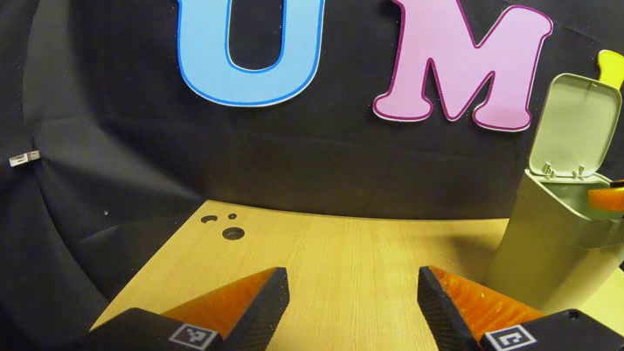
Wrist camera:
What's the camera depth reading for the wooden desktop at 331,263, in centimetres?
Estimated at 55.5 cm.
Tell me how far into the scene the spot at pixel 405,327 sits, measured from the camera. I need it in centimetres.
Depth: 38.1 cm.
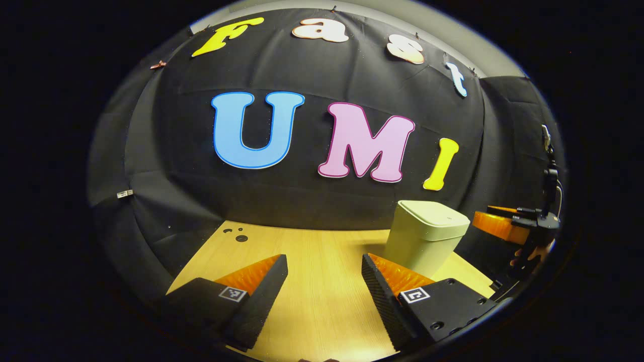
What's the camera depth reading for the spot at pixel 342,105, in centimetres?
Estimated at 48.3 cm.
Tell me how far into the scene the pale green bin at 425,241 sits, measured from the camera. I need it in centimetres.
Depth: 31.0 cm.
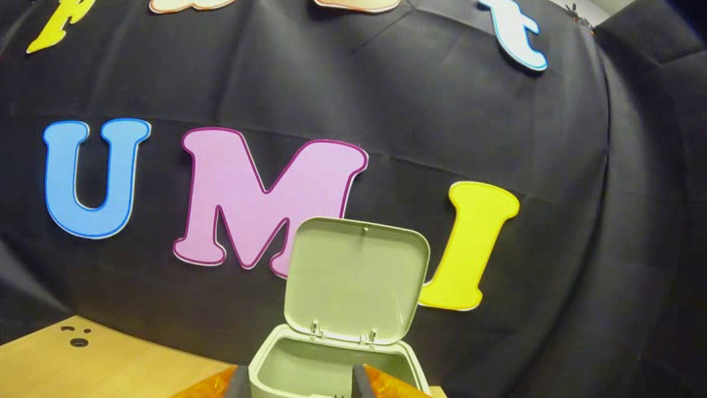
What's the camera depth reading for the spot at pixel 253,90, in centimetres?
Estimated at 53.3 cm.
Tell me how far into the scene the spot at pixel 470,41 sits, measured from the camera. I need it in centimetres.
Depth: 56.6 cm.
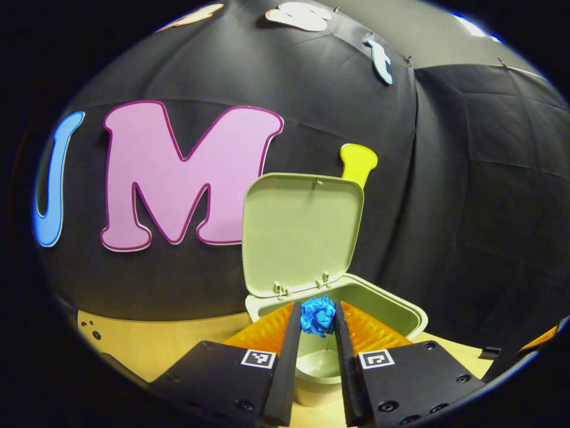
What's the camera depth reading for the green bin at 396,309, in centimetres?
Estimated at 20.9 cm.
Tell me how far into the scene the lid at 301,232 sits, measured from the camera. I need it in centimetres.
Depth: 25.2 cm.
